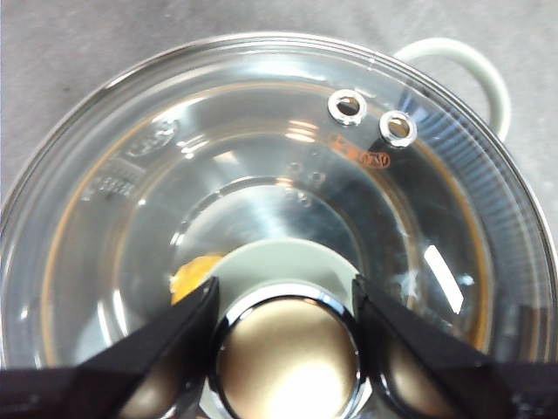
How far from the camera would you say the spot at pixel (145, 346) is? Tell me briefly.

It's about 0.090 meters away.

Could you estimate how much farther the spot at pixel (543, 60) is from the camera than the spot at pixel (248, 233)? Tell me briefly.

It's 0.081 meters deeper.

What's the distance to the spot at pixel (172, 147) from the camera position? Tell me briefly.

About 0.189 meters.

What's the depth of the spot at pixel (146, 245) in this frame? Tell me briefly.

0.229 meters, roughly.

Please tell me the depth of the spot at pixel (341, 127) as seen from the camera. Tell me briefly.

I'd say 0.190 meters.

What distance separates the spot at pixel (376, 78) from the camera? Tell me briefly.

It's 0.177 meters away.

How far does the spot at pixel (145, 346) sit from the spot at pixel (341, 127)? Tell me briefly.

Around 0.136 meters, point to point.

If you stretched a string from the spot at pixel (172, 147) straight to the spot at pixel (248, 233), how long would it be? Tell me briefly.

I get 0.080 meters.

